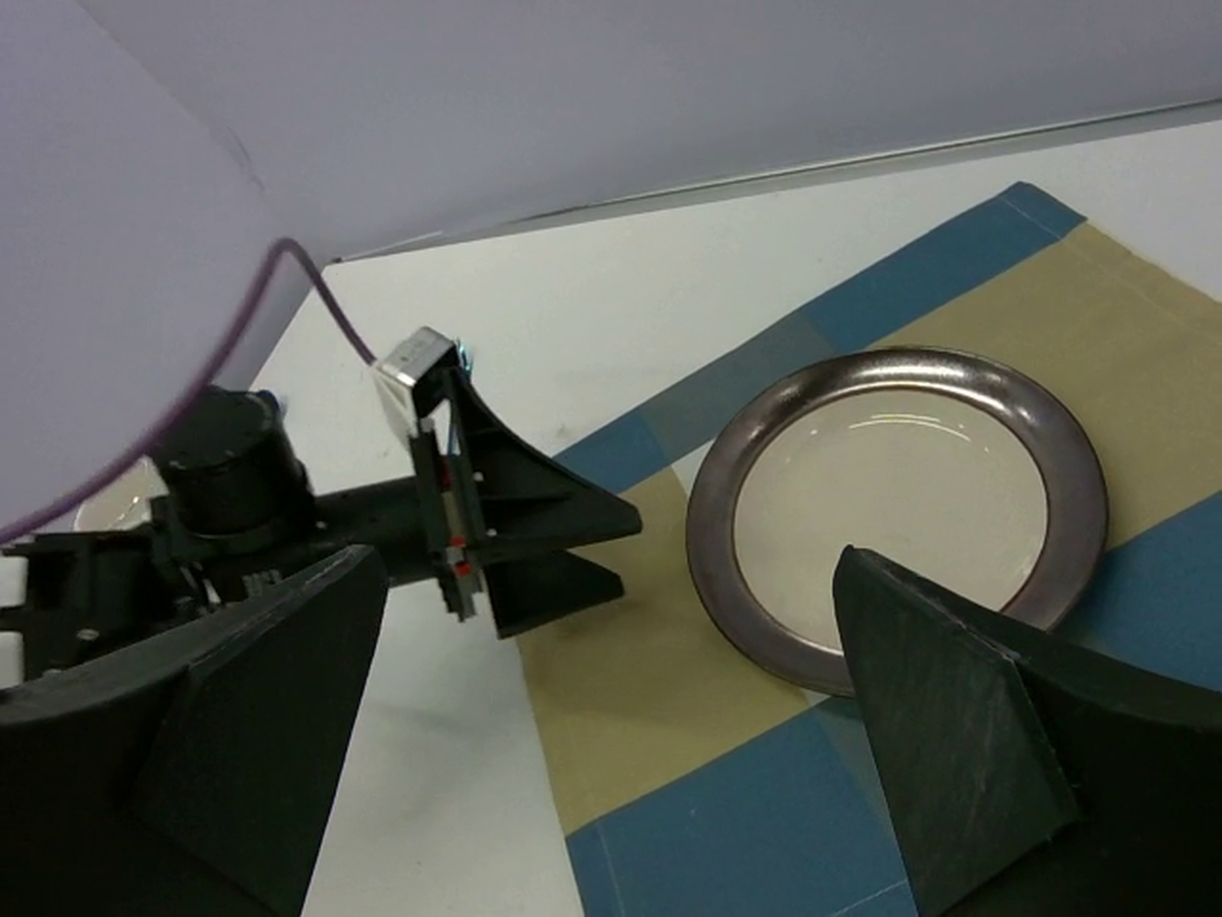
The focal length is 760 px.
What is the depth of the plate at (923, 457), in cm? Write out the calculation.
Actual size ≈ 22.2 cm
Edges: (694, 576), (1089, 443)
Size in the image = √((1089 − 694)² + (576 − 443)²) = 417 px
Distance from the camera = focal length × actual size ÷ size in the image = 760 × 22.2 ÷ 417 = 40.5 cm
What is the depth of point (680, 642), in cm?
45.3
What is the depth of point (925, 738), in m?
0.105
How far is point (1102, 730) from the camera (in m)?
0.066
